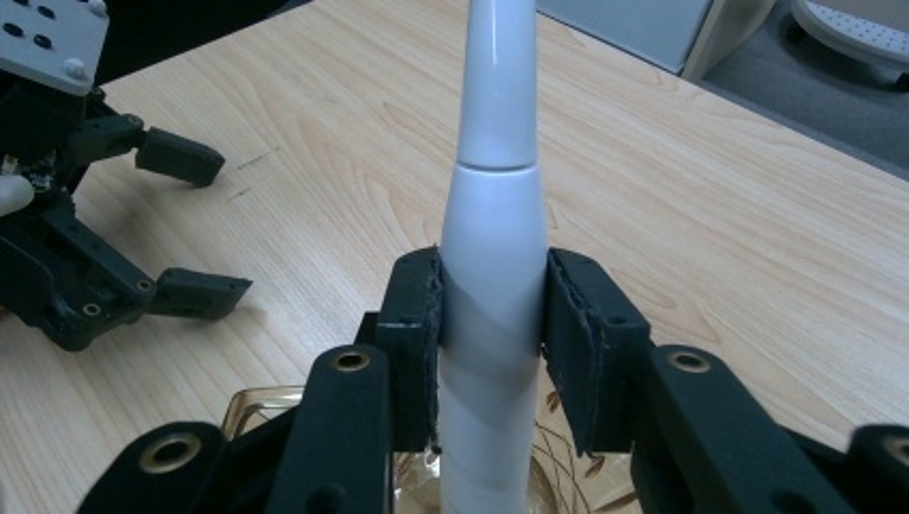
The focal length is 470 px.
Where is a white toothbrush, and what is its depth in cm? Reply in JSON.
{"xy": [492, 266], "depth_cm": 9.0}
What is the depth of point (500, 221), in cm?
8.8
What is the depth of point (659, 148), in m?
0.300
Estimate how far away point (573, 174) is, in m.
0.285
